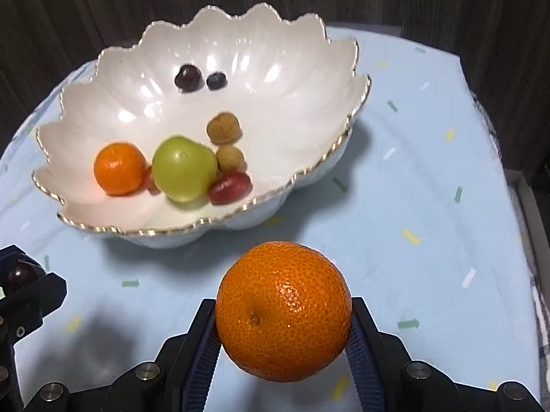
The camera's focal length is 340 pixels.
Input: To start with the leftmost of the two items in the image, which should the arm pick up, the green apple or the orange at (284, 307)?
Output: the green apple
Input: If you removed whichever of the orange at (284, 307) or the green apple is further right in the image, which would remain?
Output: the green apple
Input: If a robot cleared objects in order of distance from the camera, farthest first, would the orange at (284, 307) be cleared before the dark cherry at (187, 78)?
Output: no
